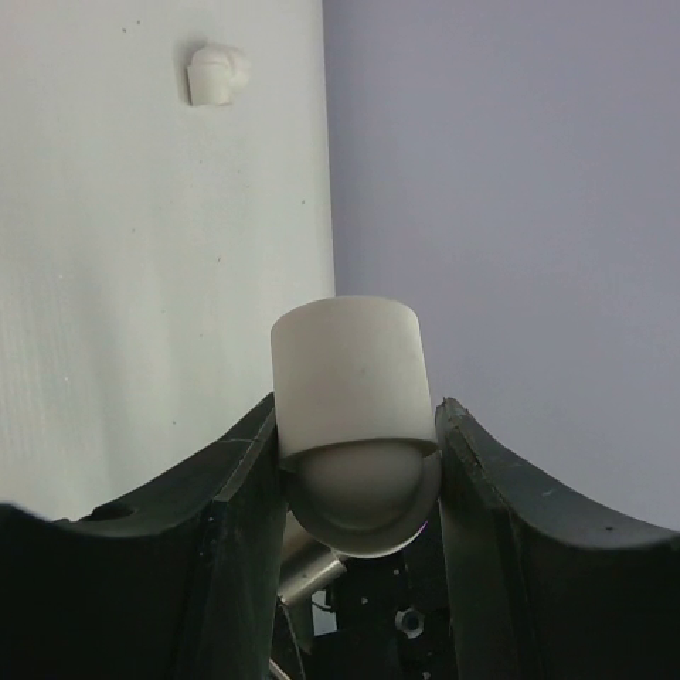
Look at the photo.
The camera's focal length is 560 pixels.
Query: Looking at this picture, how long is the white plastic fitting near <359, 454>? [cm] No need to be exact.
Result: about 6cm
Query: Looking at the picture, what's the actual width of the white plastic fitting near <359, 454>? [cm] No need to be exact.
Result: about 3cm
